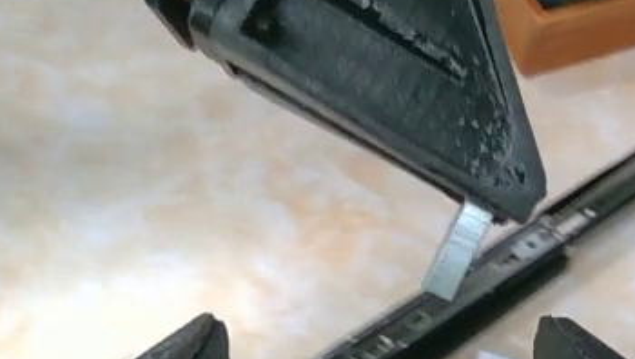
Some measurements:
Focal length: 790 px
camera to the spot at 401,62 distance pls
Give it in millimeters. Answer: 175 mm
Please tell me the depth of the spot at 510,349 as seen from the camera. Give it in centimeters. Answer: 37.8 cm
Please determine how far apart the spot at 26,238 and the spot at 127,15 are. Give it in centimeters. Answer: 16.2 cm
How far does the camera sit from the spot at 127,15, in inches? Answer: 20.3 in
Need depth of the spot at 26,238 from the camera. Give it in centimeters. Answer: 43.2 cm
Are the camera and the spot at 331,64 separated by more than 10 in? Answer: No
